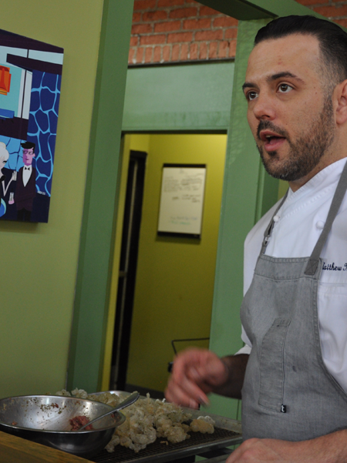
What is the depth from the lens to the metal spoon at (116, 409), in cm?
137.1
